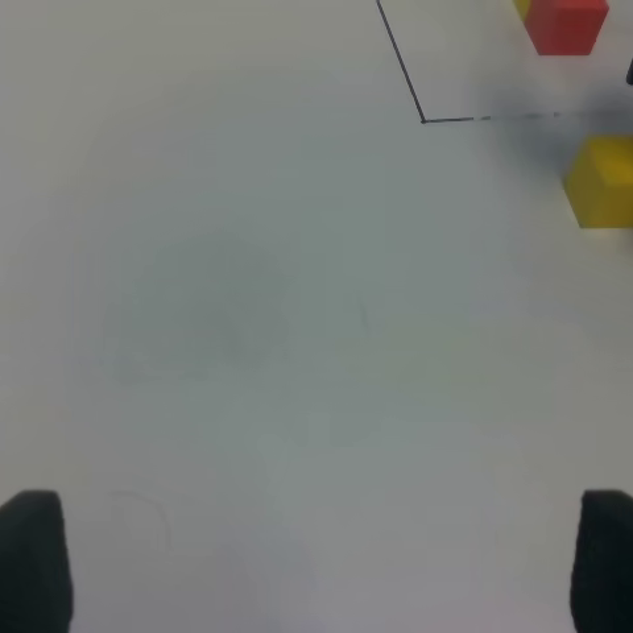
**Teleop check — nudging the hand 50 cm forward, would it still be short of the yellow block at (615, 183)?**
Nope

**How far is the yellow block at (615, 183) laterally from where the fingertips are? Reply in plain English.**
Lining my fingers up with the yellow block at (615, 183) takes a sideways move of 17.3 cm right.

